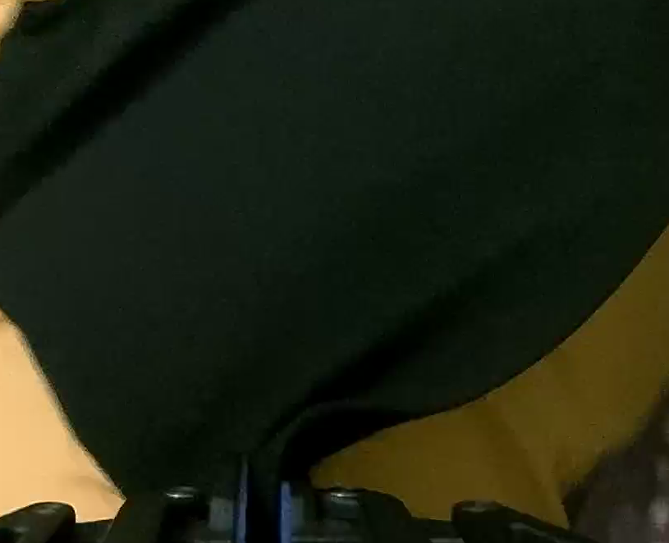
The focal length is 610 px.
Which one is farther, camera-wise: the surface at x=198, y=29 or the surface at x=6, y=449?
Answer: the surface at x=198, y=29
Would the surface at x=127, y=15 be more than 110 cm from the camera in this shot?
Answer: no
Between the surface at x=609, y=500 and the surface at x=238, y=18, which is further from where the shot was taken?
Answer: the surface at x=238, y=18
